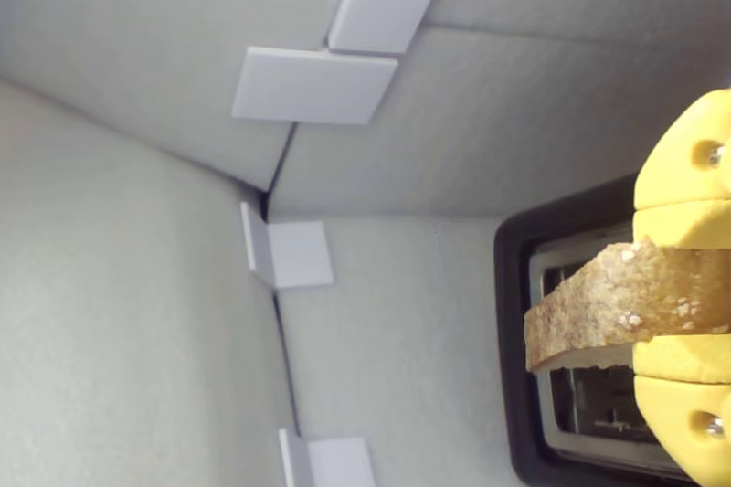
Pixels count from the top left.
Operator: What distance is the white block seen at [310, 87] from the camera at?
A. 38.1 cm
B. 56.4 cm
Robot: B.
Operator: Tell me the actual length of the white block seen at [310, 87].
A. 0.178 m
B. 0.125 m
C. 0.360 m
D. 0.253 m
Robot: B.
